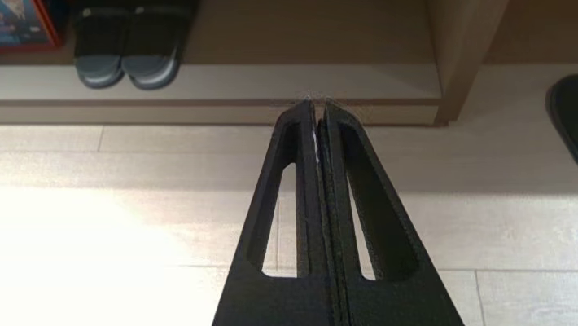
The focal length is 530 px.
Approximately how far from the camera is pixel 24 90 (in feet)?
2.834

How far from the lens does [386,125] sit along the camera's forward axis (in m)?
0.901

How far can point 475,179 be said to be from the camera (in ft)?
2.802

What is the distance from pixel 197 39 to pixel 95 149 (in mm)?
257

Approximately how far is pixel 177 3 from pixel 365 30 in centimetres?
33.0

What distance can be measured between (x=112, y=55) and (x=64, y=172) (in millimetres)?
210

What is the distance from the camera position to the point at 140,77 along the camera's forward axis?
84.6 centimetres

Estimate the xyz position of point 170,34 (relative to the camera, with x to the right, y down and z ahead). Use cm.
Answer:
(-20.0, -21.7, 88.3)

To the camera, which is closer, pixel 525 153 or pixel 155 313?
pixel 155 313

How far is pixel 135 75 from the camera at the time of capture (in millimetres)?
847

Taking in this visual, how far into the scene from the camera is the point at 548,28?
3.293 ft

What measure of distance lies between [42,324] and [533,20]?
0.991 m

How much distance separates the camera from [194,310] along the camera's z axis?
2.479ft

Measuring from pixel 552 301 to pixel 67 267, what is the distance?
699mm

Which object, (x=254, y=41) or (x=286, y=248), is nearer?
(x=286, y=248)

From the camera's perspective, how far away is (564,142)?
88.5cm

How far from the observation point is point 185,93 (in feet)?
2.818

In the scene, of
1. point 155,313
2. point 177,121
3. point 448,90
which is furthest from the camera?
point 177,121

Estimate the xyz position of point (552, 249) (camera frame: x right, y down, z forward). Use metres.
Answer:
(0.386, 0.126, 0.795)

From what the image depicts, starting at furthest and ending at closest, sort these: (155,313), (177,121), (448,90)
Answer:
1. (177,121)
2. (448,90)
3. (155,313)

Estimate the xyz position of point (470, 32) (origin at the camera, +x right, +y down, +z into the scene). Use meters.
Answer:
(0.246, -0.178, 0.722)

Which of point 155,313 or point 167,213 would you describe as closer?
point 155,313

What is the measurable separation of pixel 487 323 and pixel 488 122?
33.7cm
